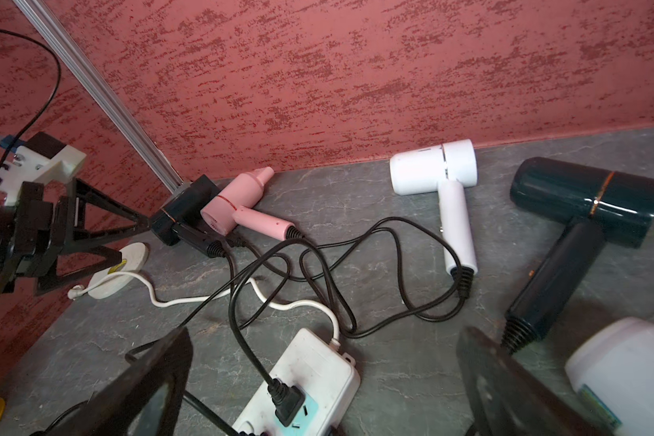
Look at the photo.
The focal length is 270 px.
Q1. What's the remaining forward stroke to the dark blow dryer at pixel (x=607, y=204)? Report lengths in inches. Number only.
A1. 6.7

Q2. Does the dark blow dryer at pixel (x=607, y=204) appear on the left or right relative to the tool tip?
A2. right

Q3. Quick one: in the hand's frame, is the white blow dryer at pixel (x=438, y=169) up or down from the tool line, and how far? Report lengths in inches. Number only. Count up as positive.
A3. -2.2

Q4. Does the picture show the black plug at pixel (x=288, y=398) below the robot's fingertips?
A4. yes

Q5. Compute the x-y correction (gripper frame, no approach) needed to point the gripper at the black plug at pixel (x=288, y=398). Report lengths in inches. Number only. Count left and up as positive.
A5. (1.4, -7.0)

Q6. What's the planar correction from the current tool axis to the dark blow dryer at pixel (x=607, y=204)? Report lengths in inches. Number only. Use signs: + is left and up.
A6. (-11.0, -1.5)

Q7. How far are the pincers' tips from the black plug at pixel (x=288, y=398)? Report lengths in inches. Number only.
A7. 7.7

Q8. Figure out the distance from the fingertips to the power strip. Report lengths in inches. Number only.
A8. 8.3

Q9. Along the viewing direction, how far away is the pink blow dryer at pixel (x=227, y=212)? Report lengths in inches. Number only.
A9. 19.8

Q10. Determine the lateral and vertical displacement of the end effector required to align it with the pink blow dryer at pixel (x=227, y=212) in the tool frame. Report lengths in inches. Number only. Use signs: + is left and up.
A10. (7.3, -6.6)

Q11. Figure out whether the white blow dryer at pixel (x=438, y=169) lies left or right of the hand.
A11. right

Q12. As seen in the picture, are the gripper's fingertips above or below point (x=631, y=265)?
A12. below

